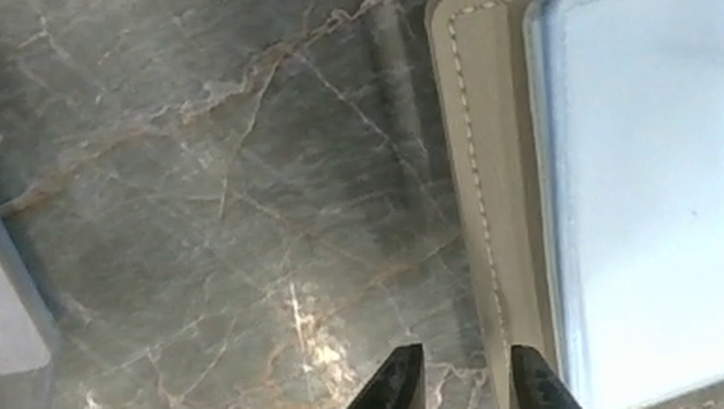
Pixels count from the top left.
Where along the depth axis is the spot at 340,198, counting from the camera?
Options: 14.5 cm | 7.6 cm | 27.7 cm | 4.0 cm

14.5 cm

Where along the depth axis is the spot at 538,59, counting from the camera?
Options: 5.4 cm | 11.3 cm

11.3 cm

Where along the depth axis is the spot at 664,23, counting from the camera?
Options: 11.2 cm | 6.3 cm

11.2 cm

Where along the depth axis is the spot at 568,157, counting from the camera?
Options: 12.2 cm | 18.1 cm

12.2 cm

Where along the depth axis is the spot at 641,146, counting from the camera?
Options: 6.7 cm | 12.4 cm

12.4 cm

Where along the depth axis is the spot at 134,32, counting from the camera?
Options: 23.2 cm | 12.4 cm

12.4 cm

